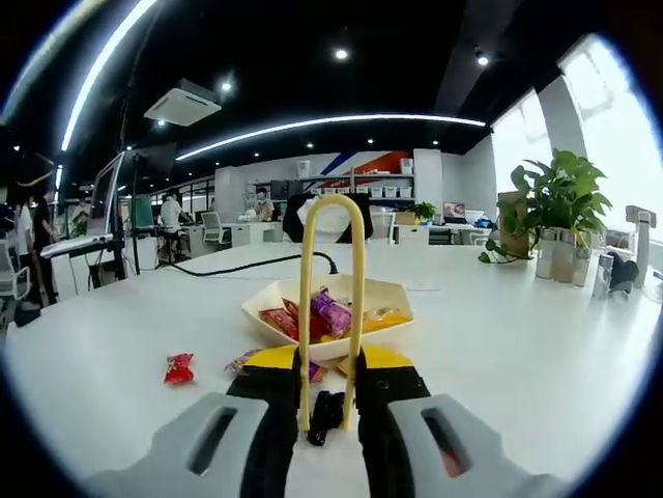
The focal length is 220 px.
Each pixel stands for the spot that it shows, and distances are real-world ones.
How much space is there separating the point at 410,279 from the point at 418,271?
81mm

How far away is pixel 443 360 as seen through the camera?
16.9 cm

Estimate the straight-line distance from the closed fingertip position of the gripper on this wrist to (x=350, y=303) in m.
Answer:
0.181

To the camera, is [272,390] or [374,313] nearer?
[272,390]

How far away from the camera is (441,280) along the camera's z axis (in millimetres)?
413

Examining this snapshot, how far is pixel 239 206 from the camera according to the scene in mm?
5656

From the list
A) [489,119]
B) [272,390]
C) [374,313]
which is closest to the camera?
[272,390]

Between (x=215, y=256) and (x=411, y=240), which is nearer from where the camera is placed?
(x=215, y=256)

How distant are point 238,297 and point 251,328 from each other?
0.120 m

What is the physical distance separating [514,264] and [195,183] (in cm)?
651.7

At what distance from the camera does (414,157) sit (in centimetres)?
436.7

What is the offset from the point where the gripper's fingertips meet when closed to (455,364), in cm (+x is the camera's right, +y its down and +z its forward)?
(10.7, 5.5, 3.1)

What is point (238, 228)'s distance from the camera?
10.503 ft

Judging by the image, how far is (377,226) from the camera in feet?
7.698

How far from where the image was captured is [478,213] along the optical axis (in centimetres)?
272.5

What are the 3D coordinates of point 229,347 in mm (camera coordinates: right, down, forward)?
(-109, 108, 202)

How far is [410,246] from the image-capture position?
892 millimetres

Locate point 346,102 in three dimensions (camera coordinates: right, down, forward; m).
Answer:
(0.289, -2.457, 3.082)

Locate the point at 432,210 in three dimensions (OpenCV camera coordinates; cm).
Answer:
(143.5, -52.5, 276.6)

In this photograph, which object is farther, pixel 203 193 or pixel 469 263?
pixel 203 193

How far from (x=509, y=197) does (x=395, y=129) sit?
4210mm

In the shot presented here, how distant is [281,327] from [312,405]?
0.107 m

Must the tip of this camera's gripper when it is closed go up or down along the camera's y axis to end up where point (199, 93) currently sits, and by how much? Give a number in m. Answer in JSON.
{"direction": "up", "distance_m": 2.052}

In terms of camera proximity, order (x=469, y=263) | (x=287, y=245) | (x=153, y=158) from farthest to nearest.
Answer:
(x=153, y=158)
(x=287, y=245)
(x=469, y=263)

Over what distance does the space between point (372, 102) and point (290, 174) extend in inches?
115.79

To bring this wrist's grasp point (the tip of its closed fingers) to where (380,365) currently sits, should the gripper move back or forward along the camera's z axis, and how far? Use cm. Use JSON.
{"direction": "back", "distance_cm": 4.5}

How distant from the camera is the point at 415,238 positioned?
2518 mm
